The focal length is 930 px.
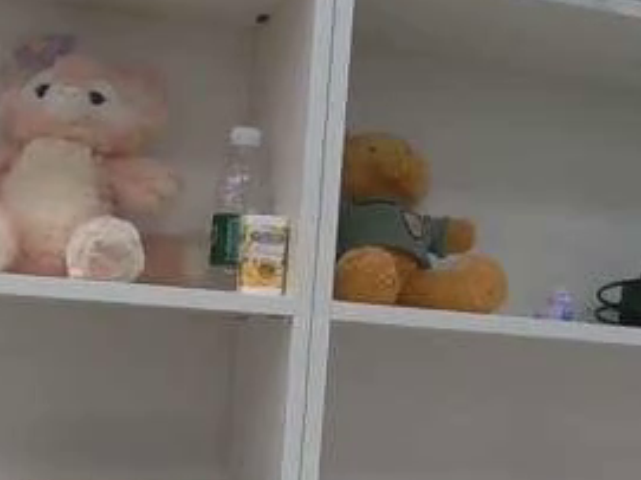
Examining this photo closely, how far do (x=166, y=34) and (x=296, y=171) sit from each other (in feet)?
0.971

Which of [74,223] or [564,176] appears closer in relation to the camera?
[74,223]

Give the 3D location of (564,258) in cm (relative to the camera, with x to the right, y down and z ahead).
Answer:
(32.1, 2.9, 127.7)

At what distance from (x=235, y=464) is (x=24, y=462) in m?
0.244

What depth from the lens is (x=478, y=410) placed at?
3.979 feet

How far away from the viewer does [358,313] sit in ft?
2.996

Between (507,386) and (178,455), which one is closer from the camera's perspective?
(178,455)

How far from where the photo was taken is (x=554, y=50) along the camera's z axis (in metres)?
1.167

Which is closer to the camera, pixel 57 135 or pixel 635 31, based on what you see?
pixel 57 135

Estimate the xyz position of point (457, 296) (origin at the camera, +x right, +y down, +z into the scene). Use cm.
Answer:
(14.3, 6.3, 99.9)

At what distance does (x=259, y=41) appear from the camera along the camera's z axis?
1.124 meters

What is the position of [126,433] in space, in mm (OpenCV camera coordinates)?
(-229, 229, 1061)

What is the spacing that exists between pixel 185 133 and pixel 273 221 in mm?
242

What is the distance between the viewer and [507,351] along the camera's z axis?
1227 millimetres

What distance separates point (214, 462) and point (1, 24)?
562mm

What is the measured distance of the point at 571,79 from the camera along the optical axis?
1271 millimetres

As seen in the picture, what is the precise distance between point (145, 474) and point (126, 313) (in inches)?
7.60

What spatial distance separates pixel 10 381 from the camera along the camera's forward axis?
3.354 ft

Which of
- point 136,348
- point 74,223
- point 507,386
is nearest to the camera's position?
point 74,223

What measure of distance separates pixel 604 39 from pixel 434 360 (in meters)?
0.424

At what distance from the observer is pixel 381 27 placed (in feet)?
3.665

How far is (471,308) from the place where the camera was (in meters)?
0.998

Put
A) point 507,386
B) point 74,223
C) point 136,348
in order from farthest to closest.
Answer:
point 507,386 > point 136,348 > point 74,223
